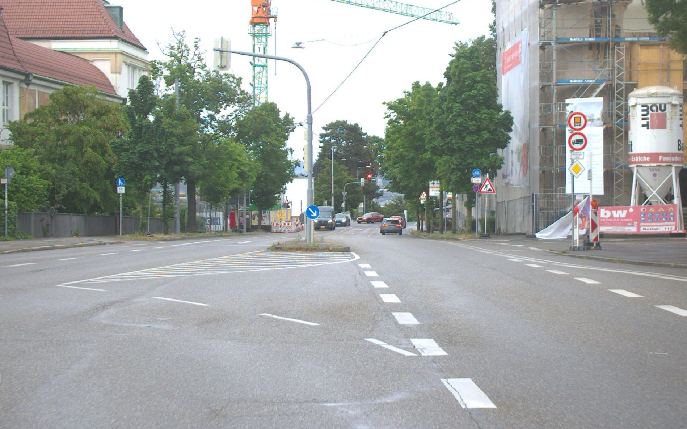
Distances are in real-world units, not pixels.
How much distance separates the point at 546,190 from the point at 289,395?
52.0 meters

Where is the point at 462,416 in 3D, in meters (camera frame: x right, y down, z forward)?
(0.81, 1.37, 8.43)

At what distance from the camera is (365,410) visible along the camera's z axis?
882 centimetres

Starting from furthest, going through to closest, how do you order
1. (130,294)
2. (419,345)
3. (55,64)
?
1. (55,64)
2. (130,294)
3. (419,345)

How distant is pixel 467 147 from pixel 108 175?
1885 centimetres

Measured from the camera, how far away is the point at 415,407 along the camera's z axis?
29.1 feet

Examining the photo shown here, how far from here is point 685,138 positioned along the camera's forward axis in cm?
5414

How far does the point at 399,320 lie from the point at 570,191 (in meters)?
47.7

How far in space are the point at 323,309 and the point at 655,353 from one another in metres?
5.45

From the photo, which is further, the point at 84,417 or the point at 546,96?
the point at 546,96

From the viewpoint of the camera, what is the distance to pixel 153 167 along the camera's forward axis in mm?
61282

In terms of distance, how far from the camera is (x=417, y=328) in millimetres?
14198

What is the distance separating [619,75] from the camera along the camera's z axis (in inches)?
2348

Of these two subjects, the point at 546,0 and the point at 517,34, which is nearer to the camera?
the point at 546,0

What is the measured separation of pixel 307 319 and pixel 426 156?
6273 cm

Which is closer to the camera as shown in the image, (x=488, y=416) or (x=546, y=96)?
(x=488, y=416)

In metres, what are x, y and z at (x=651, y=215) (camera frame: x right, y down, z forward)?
(13.37, 0.02, 53.88)

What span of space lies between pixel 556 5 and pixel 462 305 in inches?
1877

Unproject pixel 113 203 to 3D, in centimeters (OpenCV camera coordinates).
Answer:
(-1192, -56, 6428)

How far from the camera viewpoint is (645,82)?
58931mm

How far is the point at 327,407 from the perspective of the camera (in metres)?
8.87

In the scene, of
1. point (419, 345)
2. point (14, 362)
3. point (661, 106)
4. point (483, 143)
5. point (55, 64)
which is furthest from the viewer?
point (55, 64)

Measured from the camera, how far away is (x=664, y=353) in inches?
470
